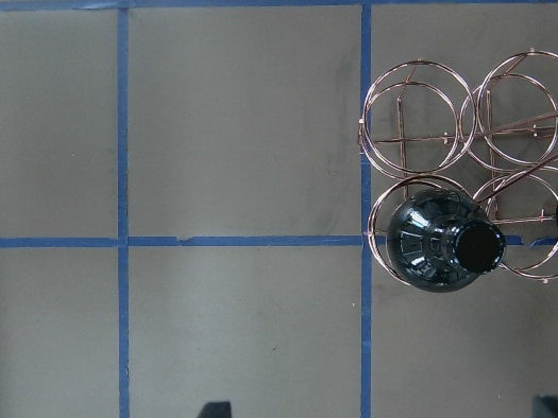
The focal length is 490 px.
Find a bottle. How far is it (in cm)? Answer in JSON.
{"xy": [444, 243], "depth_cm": 25.4}
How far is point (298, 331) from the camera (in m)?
0.493
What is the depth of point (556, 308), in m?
0.489
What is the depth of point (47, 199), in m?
0.493
